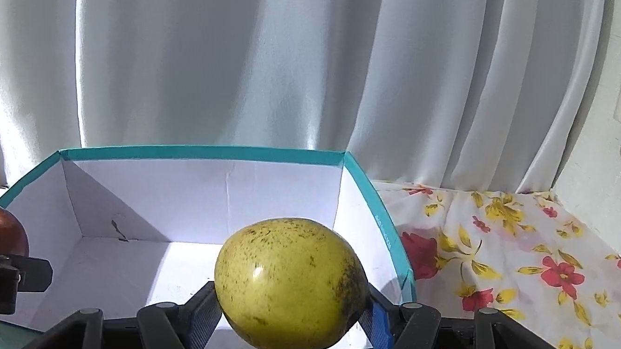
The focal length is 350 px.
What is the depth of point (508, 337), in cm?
7.1
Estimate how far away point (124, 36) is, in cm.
31.9
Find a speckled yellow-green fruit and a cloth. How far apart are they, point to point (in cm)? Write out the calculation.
Speckled yellow-green fruit: at (291, 283), depth ≈ 10.7 cm
Cloth: at (423, 33), depth ≈ 34.2 cm
Offset in the image plane ≈ 26.9 cm
Depth offset = 34.2 − 10.7 = 23.5 cm
Total distance = √(offset in the image plane² + depth offset²) = √(26.9² + 23.5²) = 35.7 cm
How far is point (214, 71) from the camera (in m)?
0.37
